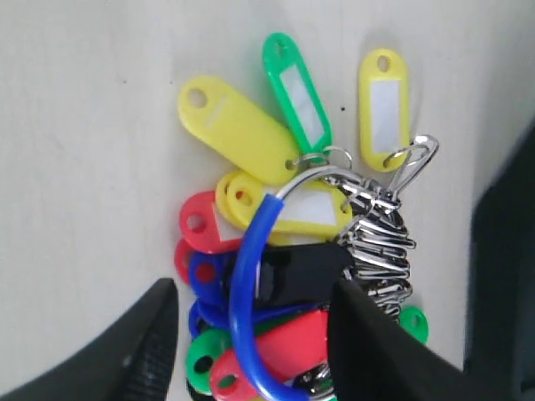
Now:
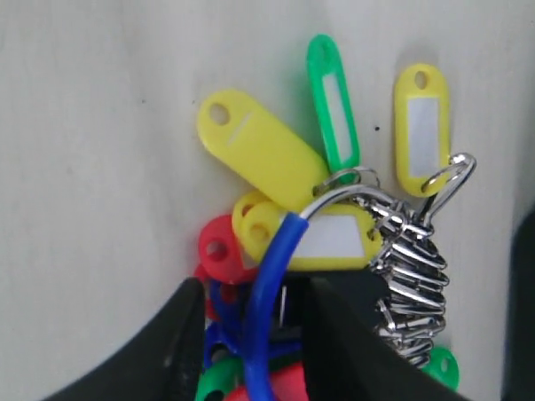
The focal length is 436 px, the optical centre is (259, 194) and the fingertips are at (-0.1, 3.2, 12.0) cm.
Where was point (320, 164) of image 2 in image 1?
[292, 143]
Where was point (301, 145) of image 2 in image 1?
[274, 125]
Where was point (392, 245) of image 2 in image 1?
[360, 220]
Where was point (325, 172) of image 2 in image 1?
[296, 150]
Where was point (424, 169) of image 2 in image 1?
[386, 147]
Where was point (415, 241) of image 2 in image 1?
[382, 216]
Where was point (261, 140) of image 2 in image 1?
[236, 121]
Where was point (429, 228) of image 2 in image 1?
[397, 202]
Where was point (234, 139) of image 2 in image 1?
[213, 121]
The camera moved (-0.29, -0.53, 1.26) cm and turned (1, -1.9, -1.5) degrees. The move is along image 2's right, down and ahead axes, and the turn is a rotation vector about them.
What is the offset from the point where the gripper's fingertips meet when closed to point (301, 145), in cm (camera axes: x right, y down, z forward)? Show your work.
In image 1: (274, 125)
Lens distortion: small
With the camera's turn undone = (274, 125) rotated by (-1, 1.9, 1.5) degrees = (290, 133)
Disparity in y = 133 - 145 = -12 px
Pixels from centre = 133 - 194 = -61 px
Depth = (focal length * move down - pixels from centre * move ahead) / disparity = (436 * (-0.53) - (-61) * 1.26) / (-12) = (-231.08 - (-76.86)) / (-12) = -154.22 / (-12) = 12.9 cm
Right of the camera = (x - centre x) * depth / focal length = (301 - 259) * 12.9 / 436 = 1.2 cm
Down from the camera = (y - centre y) * depth / focal length = (145 - 194) * 12.9 / 436 = -1.4 cm
From the fingertips = (right, down, depth) - fingertips = (1.2, -1.4, 12.9) - (-0.1, 3.2, 12.0) = (1.3, -4.6, 0.9) cm
Between the fingers? no
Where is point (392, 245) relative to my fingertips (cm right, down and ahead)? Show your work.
In image 1: (360, 220)
Lens distortion: small
With the camera's turn undone = (360, 220) rotated by (-1, 1.9, 1.5) degrees = (375, 231)
Disparity in x = 375 - 392 = -17 px
Pixels from centre = 375 - 259 = 116 px
Depth = (focal length * move right - pixels from centre * move ahead) / disparity = (436 * (-0.29) - 116 * 1.26) / (-17) = (-126.44 - 146.16) / (-17) = -272.6 / (-17) = 16.0 cm
Right of the camera = (x - centre x) * depth / focal length = (392 - 259) * 16.0 / 436 = 4.9 cm
Down from the camera = (y - centre y) * depth / focal length = (245 - 194) * 16.0 / 436 = 1.9 cm
From the fingertips = (right, down, depth) - fingertips = (4.9, 1.9, 16.0) - (-0.1, 3.2, 12.0) = (5.0, -1.3, 4.0) cm
Between the fingers? no
